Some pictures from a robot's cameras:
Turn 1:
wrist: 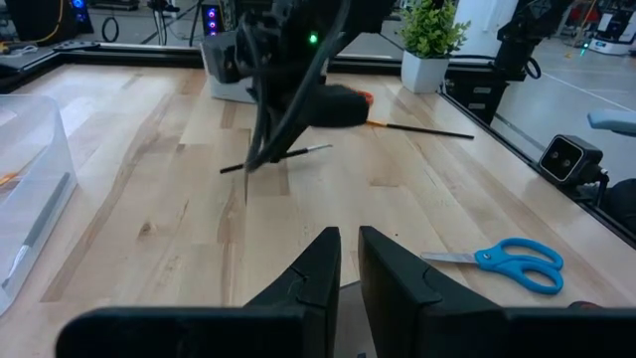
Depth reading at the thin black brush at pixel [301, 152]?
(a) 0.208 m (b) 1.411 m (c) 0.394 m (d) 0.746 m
c
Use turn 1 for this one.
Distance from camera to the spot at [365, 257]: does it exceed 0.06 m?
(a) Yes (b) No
a
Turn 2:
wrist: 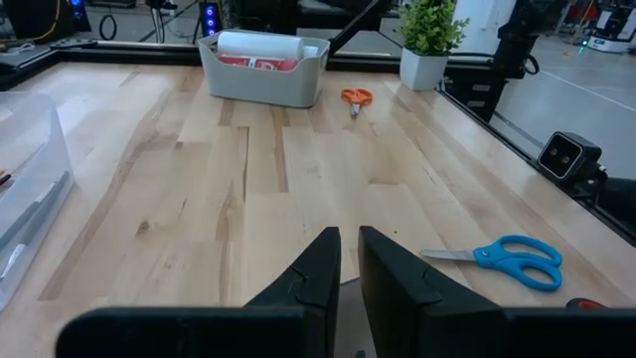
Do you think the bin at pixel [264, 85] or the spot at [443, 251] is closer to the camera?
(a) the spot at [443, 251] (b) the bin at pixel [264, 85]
a
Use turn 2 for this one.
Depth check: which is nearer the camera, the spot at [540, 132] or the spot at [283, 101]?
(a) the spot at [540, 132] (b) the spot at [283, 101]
b
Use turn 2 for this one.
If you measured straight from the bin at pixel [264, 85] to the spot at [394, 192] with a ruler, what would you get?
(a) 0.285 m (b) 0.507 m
a
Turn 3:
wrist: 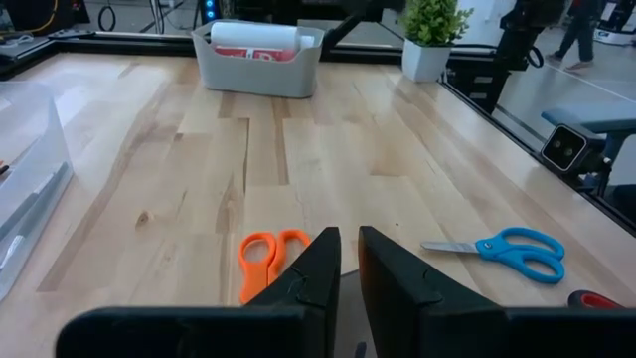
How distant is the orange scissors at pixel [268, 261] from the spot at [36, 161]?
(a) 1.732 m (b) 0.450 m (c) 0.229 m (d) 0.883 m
c
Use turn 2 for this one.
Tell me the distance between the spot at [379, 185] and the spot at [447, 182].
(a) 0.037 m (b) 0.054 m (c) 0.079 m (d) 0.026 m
c
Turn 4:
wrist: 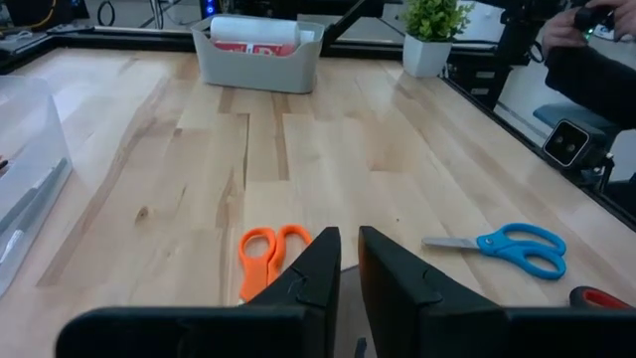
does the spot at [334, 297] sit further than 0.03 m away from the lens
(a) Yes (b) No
a
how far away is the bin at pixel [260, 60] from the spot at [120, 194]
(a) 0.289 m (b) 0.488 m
a
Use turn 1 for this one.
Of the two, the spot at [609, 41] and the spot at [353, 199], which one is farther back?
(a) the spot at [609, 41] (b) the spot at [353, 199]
a
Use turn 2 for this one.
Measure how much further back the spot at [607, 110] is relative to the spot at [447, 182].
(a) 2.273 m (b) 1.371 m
a
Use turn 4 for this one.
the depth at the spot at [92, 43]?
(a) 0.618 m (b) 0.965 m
a
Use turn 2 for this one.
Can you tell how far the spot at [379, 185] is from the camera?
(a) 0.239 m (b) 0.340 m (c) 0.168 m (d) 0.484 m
b
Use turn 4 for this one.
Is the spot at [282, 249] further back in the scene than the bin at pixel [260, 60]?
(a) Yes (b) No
b
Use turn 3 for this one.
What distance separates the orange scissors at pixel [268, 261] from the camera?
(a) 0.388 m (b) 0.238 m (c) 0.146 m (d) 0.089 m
b
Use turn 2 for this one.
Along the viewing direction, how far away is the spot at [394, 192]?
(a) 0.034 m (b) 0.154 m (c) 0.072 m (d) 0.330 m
d
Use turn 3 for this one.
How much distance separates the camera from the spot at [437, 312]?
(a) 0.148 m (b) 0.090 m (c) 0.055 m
c
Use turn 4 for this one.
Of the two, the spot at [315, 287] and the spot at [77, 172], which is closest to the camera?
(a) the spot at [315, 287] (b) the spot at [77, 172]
a
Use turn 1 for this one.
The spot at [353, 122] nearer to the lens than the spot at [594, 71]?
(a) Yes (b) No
a
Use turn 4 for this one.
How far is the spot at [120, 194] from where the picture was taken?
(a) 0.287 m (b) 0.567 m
a
